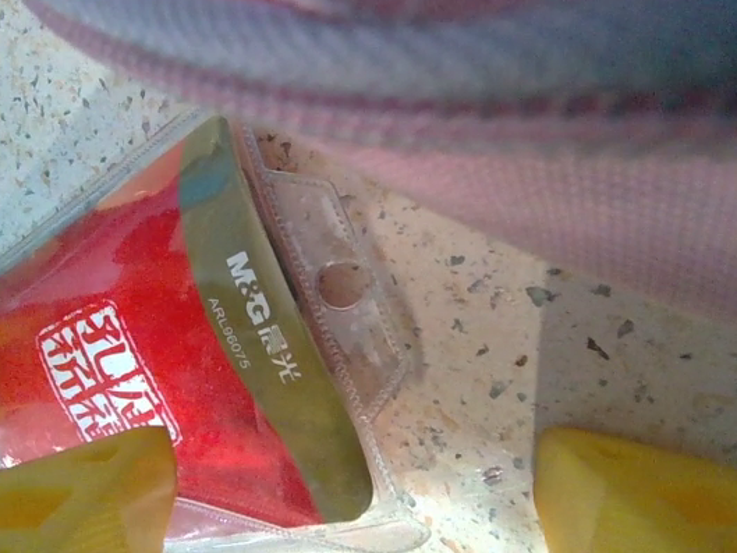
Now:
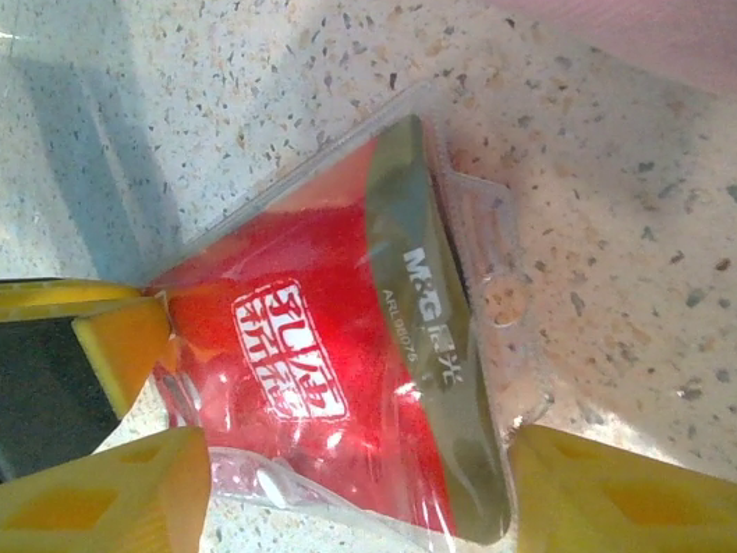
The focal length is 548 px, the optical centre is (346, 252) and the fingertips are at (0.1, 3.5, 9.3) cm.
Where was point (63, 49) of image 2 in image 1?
out of view
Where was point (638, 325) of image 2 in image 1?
[447, 412]
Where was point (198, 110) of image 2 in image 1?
out of view
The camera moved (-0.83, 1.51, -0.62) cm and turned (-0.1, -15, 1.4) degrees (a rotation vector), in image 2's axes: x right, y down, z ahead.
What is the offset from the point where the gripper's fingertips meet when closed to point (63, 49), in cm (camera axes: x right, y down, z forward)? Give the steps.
Match in image 1: out of view, so can't triangulate
Depth: about 23.3 cm
Right of the camera: about -12.2 cm
Down from the camera: about -8.7 cm
From the fingertips = (right, down, depth) - fingertips = (-12.2, -8.7, 23.3) - (0.1, 3.5, 9.3) = (-12.3, -12.2, 14.0) cm
If I closed now, would that point be between the fingertips? no
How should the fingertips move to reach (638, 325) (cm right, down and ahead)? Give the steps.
Match in image 1: (447, 412)
Lens distortion: small
Without the rotation = (447, 412) rotated by (0.1, 15, -1.4) degrees = (611, 421)
Shift in y = 421 - 325 = 96 px
Pixels from centre = 421 - 252 = 169 px
Depth = (focal length * move down - pixels from centre * move ahead) / shift = (548 * 1.51 - 169 * (-0.62)) / 96 = (827.48 - (-104.78)) / 96 = 932.26 / 96 = 9.7 cm
Right of the camera = (x - centre x) * depth / focal length = (638 - 346) * 9.7 / 548 = 5.2 cm
Down from the camera = (y - centre y) * depth / focal length = (325 - 252) * 9.7 / 548 = 1.3 cm
From the fingertips = (right, down, depth) - fingertips = (5.2, 1.3, 9.7) - (0.1, 3.5, 9.3) = (5.1, -2.2, 0.4) cm
If I closed now, would that point be between the fingertips? no
